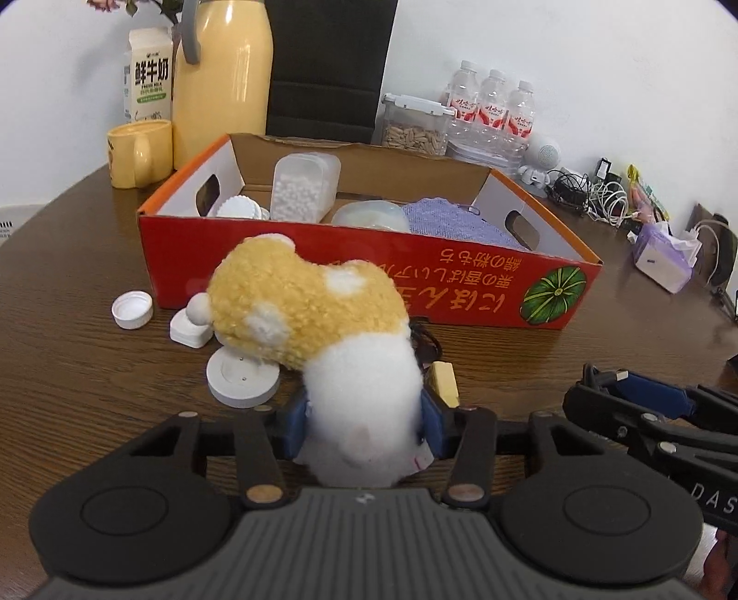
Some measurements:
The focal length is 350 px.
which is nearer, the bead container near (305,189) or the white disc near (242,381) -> the white disc
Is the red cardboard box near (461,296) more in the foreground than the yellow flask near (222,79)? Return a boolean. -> true
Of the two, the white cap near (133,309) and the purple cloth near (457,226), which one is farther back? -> the purple cloth
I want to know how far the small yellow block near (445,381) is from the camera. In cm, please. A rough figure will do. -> 18 cm
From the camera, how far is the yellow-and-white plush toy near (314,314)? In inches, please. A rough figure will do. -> 6 in
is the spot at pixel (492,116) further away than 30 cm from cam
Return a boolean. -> true
